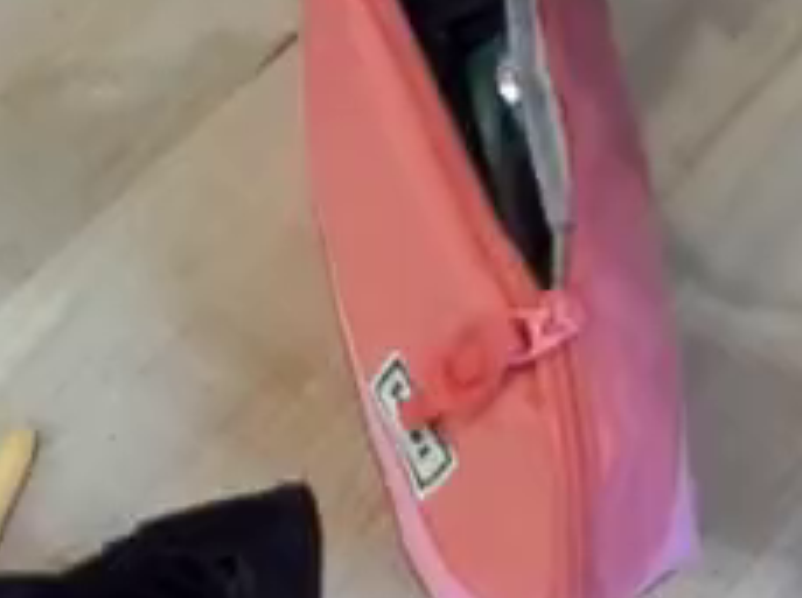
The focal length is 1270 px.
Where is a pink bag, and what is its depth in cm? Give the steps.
Pixel: (478, 148)
Edge pixels: (330, 272), (650, 216)
Apparent size = √((650 − 330)² + (272 − 216)²) = 325 px
True size ≈ 8.8 cm
Distance from the camera = focal length × true size ÷ apparent size = 1270 × 8.8 ÷ 325 = 34.4 cm
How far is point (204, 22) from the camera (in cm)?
44.6
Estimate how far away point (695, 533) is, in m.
0.371
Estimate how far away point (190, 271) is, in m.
0.409
